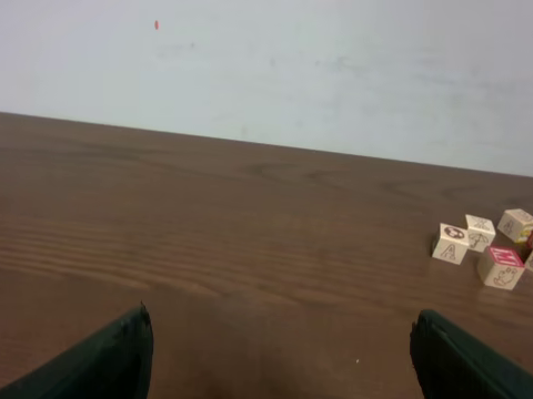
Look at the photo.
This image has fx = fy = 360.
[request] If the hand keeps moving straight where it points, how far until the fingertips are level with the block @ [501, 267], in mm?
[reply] approx. 220 millimetres
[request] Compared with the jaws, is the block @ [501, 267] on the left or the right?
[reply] right
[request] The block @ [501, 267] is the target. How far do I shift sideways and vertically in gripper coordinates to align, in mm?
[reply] right: 217 millimetres and down: 145 millimetres
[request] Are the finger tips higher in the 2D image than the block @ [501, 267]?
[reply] no
